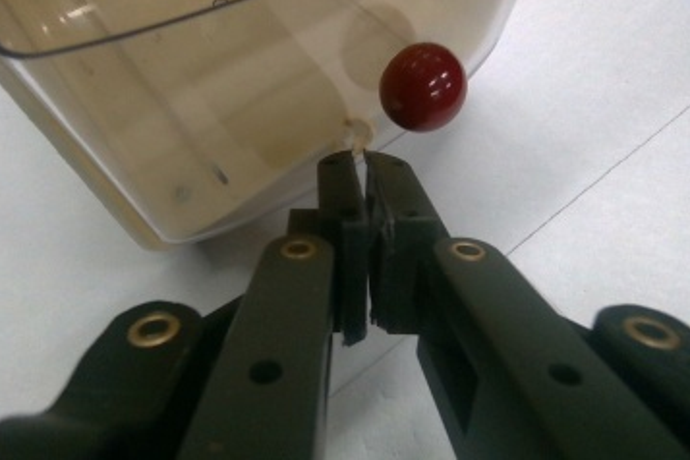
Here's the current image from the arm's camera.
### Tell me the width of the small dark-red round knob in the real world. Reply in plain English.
1.7 cm or so.

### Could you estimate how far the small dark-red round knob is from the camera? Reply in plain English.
It's roughly 8.0 cm from the lens.

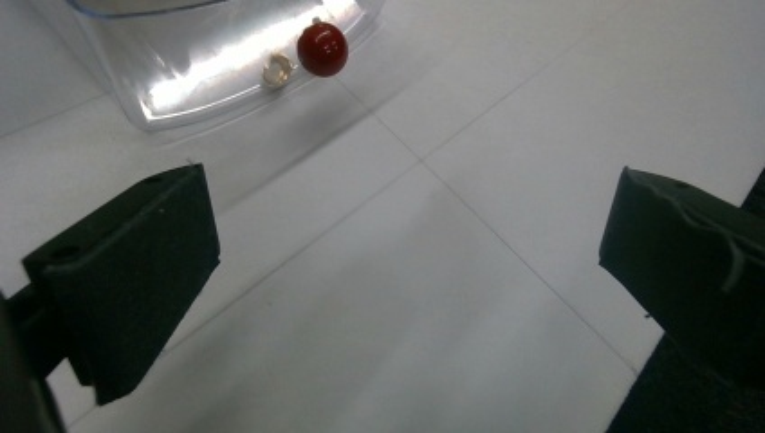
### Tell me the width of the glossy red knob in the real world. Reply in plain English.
1.6 cm or so.

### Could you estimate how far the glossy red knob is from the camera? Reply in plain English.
It's roughly 12.8 cm from the lens.

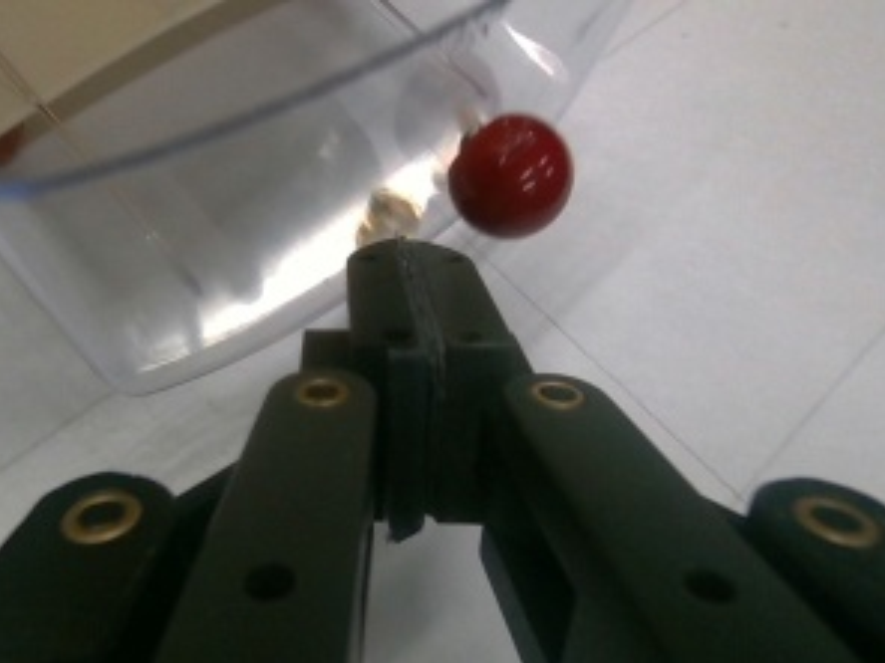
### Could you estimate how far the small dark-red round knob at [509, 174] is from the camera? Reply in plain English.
It's roughly 11.0 cm from the lens.

